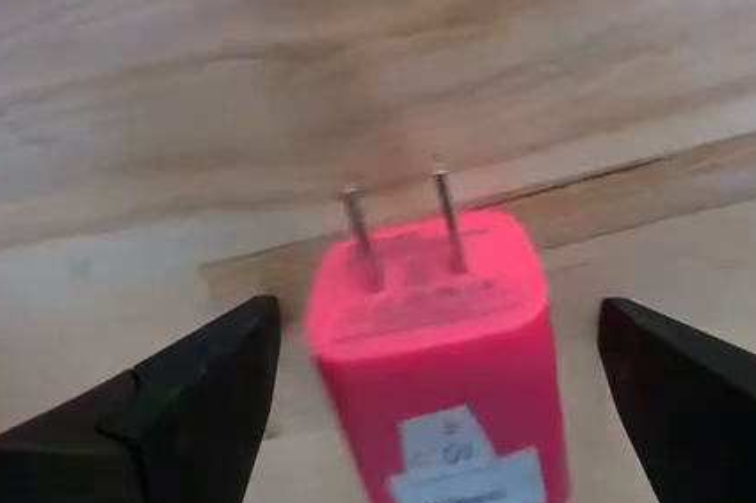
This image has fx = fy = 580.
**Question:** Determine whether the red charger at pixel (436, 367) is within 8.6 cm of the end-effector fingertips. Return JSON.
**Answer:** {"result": true}

